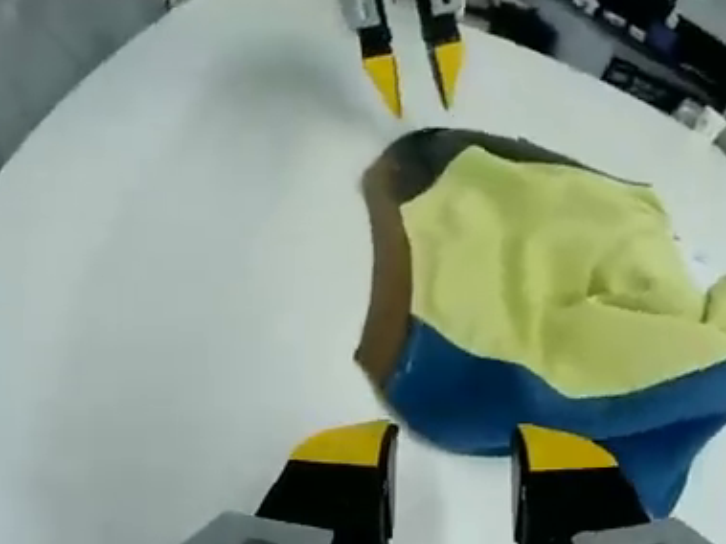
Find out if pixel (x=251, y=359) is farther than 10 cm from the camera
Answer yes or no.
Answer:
yes
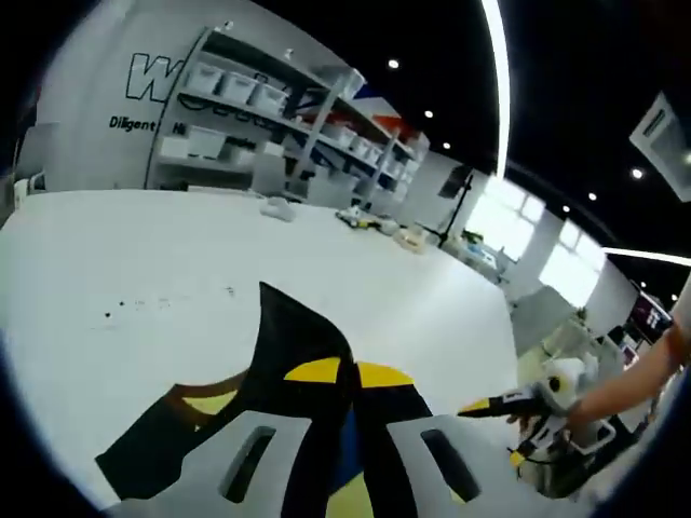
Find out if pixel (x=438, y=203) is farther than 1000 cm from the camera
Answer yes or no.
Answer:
no
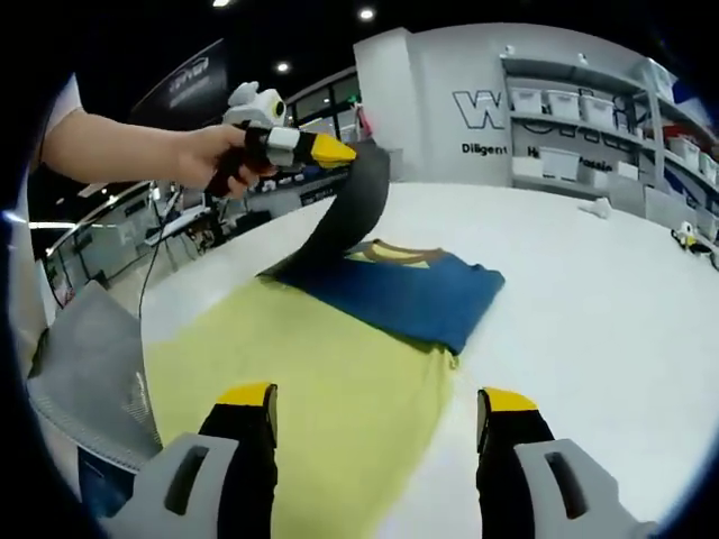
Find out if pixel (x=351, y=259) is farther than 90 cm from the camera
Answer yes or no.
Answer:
no
